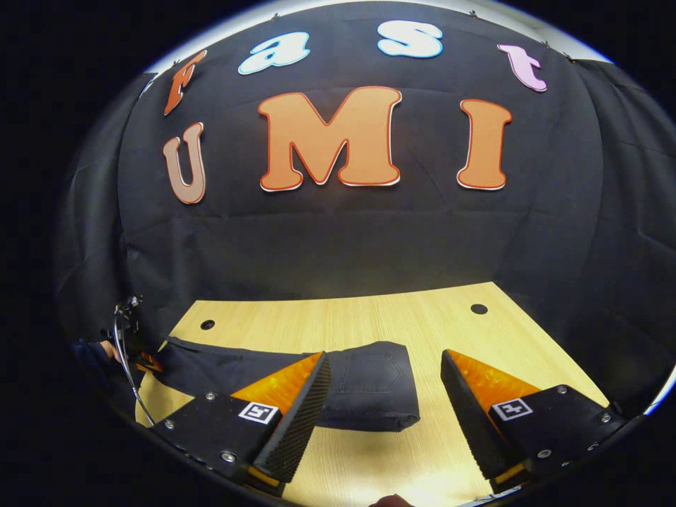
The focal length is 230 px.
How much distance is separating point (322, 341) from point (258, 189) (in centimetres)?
48.4

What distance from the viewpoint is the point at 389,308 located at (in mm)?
634

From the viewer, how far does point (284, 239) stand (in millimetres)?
638

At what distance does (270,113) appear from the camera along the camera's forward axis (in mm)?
449

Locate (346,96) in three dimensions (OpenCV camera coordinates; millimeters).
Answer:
(-3, -422, 415)

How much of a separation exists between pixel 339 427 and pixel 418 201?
0.597 m

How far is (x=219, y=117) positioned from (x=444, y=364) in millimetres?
751

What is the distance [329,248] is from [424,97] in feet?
1.734

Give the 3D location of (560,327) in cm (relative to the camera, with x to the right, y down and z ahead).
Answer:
(83.2, 32.9, 50.2)

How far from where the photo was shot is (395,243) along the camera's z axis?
61.3cm

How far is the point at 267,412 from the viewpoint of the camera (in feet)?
0.233

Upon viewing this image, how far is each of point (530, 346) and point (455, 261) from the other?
1.225 feet

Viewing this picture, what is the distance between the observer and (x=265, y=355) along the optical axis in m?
0.480

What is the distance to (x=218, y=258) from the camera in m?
0.708

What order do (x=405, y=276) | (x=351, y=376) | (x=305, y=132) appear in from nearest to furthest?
(x=351, y=376), (x=305, y=132), (x=405, y=276)

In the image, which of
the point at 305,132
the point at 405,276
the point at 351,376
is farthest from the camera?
the point at 405,276

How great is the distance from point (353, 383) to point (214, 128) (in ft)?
2.562

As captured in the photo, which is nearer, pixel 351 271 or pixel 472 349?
pixel 472 349

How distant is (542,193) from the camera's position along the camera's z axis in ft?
1.556

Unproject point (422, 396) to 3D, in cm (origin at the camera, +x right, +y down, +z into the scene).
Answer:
(14.8, 31.6, 33.2)

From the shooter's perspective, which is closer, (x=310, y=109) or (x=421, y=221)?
(x=310, y=109)

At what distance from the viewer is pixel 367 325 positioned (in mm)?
577
